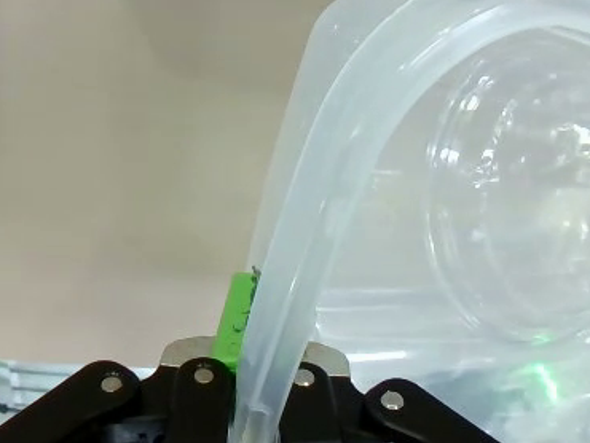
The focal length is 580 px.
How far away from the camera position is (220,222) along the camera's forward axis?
34.4cm

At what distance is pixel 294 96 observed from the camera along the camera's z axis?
294mm

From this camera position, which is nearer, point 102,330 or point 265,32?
point 265,32

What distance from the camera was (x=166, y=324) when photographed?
14.96 inches

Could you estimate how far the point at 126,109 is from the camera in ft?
0.96

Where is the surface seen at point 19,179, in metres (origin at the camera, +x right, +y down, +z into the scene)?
(-0.154, -0.022, 0.299)

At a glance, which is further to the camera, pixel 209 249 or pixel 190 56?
pixel 209 249

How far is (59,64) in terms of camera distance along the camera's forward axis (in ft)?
0.89

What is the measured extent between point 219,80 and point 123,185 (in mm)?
82

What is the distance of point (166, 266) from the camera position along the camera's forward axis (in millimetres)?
354

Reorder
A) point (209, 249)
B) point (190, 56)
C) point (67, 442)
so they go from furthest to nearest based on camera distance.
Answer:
point (209, 249), point (190, 56), point (67, 442)

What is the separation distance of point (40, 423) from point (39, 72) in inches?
9.02

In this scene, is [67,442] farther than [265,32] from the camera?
No

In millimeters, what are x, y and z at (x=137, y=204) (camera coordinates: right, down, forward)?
(-90, -9, 325)

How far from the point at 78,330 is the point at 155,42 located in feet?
0.67

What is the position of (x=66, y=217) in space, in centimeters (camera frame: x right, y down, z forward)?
(-13.3, -0.1, 31.9)

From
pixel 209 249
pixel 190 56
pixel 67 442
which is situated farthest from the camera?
pixel 209 249

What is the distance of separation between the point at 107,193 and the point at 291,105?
0.379ft

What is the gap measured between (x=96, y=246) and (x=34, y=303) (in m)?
0.06

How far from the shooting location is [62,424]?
0.09 m

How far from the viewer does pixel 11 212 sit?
1.015ft

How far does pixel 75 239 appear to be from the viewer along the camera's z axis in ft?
1.08
